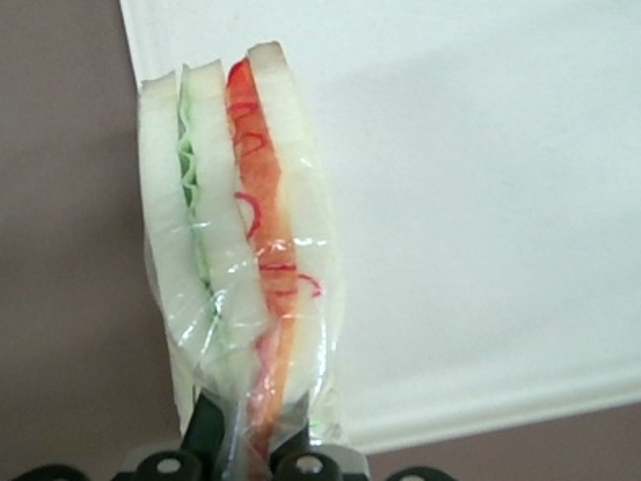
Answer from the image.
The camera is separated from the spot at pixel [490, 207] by 31cm.
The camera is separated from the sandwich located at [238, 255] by 15cm.
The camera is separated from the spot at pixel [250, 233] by 15cm.
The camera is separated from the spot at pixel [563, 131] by 31cm.
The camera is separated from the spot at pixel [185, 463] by 12cm.
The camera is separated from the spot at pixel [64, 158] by 29cm.
